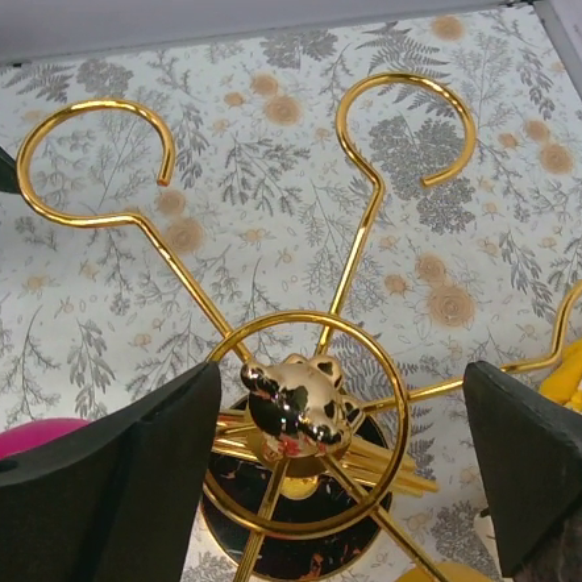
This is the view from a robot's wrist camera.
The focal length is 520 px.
Operator: Is the flower-printed table cover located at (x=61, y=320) less than 200 millimeters from where the fingers end?
Robot: No.
